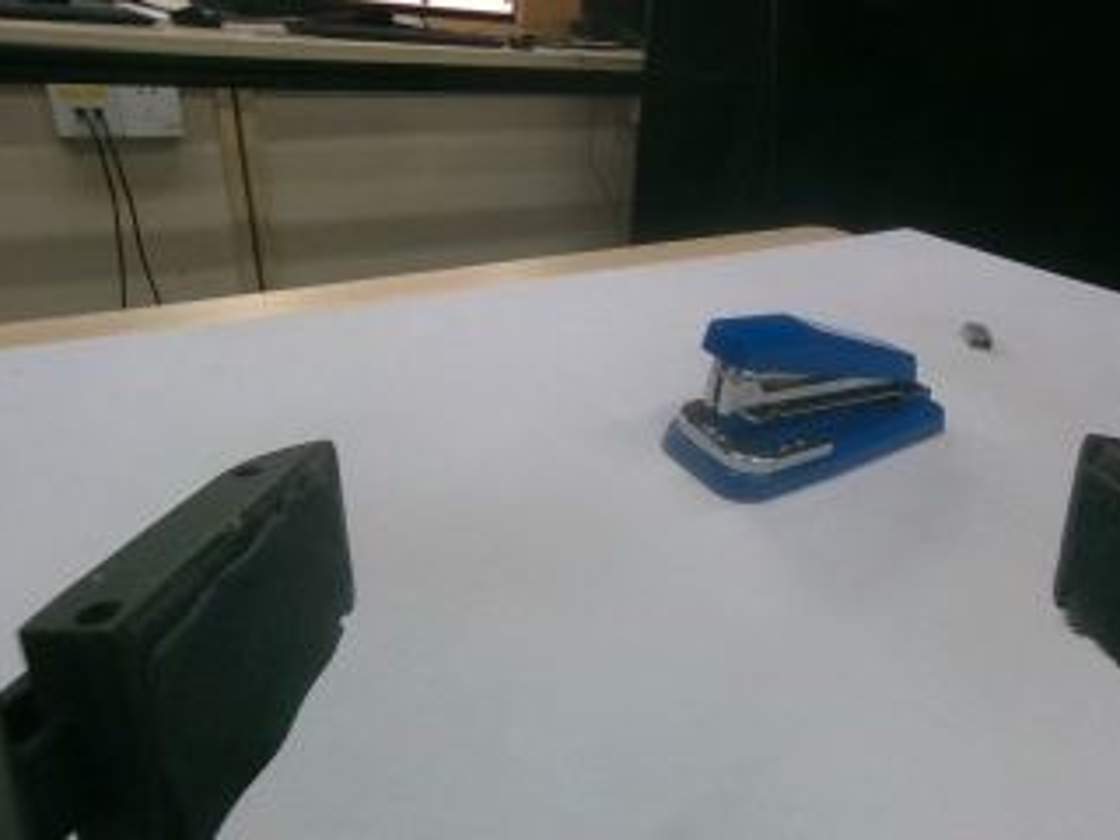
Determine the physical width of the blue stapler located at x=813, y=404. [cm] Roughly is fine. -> 7 cm
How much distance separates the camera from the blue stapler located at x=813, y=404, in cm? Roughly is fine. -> 32 cm
